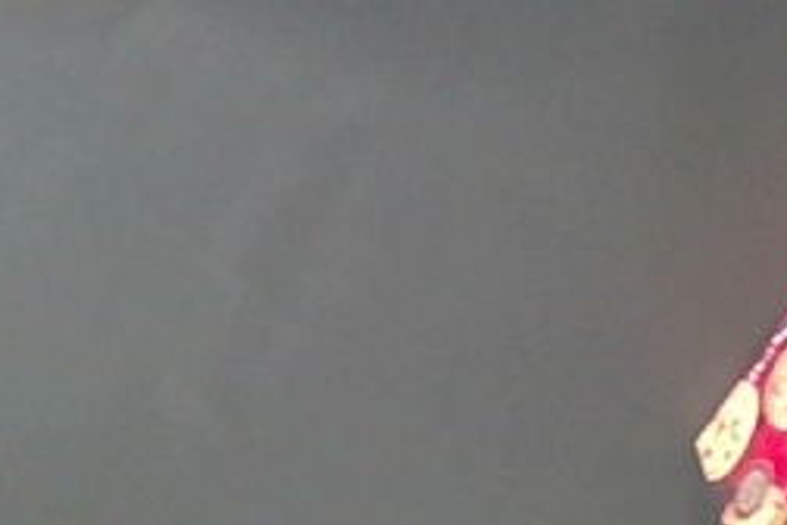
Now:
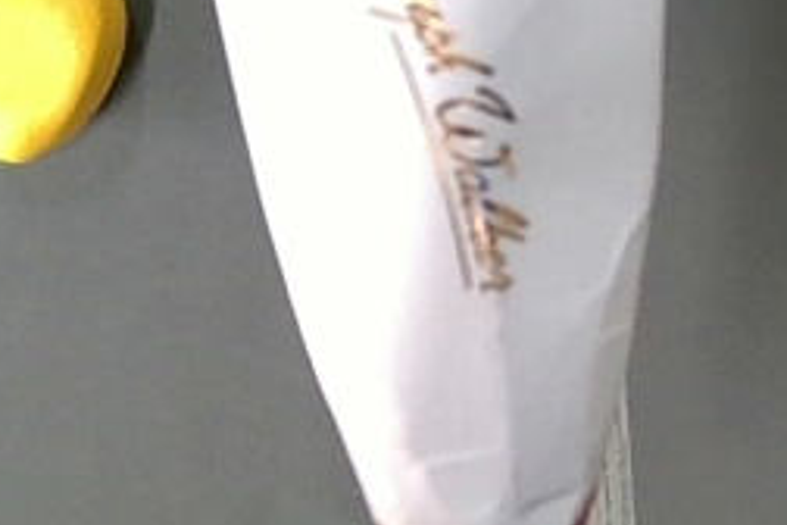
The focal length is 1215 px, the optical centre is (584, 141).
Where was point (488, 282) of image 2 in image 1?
moved
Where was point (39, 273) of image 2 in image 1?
[1, 92]
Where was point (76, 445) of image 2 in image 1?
out of view
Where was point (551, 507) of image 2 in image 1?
moved
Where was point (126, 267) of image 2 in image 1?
[90, 117]
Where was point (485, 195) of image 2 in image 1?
moved
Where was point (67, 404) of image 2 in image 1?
out of view
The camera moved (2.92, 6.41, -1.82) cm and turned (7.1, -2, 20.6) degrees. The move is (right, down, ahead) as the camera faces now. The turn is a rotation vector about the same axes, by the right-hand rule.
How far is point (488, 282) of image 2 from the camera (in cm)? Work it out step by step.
Match in image 1: it moved, so can't triangulate
Depth: about 10.6 cm
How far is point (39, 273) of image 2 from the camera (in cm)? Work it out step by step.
Match in image 1: (1, 92)
Lens distortion: small
Corrected for the turn = (1, 92) rotated by (-7.1, 2, -20.6) degrees = (91, 440)
Shift in y = 440 - 273 = 167 px
Pixels from centre = 440 - 141 = 299 px
Depth = (focal length * move down - pixels from centre * move ahead) / shift = (1215 * 6.41 - 299 * (-1.82)) / 167 = (7788.15 - (-544.18)) / 167 = 8332.33 / 167 = 49.9 cm
